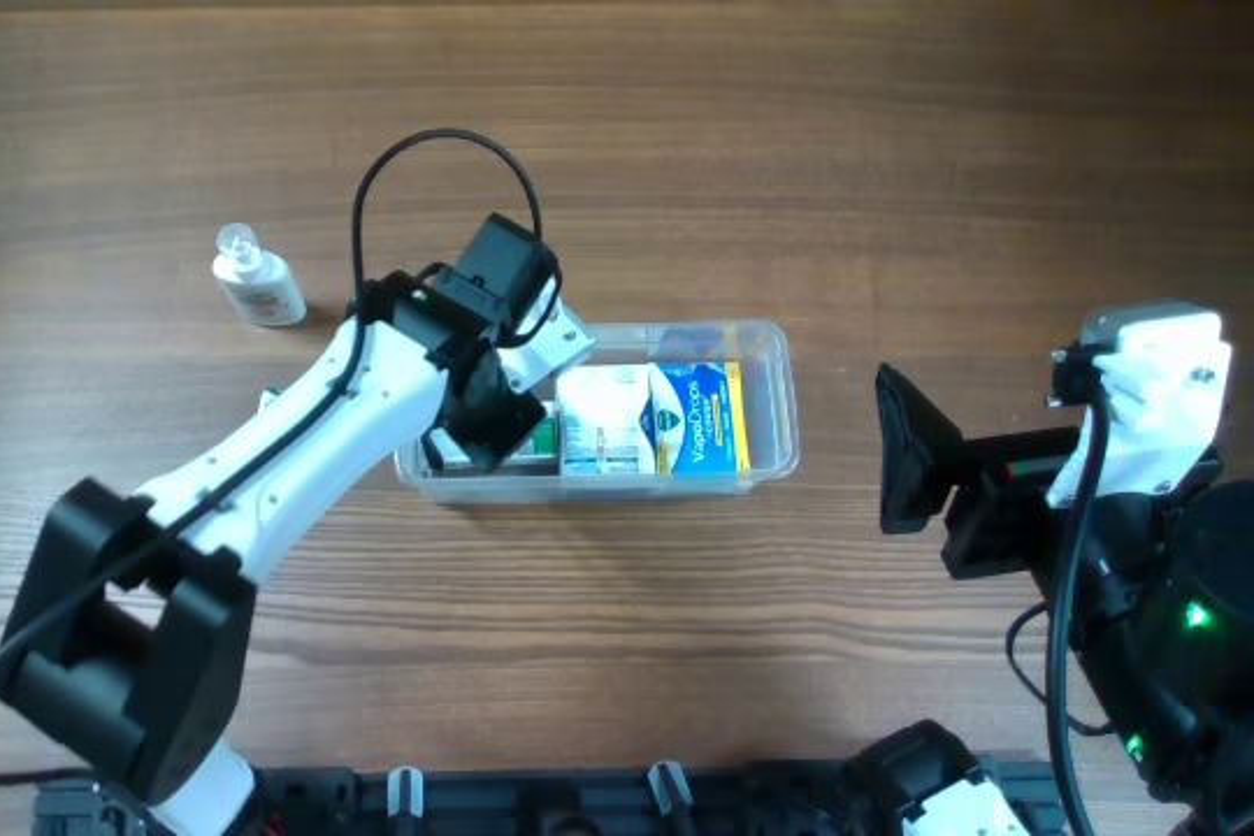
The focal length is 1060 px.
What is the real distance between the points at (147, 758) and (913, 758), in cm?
49.6
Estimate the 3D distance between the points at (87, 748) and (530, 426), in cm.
38.1
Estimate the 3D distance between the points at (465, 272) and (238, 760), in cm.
33.3
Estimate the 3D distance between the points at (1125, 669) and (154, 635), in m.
0.402
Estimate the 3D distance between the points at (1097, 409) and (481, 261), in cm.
34.4
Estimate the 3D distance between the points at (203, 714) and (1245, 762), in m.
0.396
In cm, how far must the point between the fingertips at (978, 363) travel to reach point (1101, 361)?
5.3
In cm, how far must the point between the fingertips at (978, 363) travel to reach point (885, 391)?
5.4
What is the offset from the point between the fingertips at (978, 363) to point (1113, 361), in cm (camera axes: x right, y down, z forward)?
5.2, 0.0, -2.5
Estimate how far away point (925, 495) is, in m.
0.455
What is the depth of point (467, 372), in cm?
59.3
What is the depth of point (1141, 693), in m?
0.385
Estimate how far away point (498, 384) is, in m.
0.714
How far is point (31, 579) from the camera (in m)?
0.446
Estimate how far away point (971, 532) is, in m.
0.444
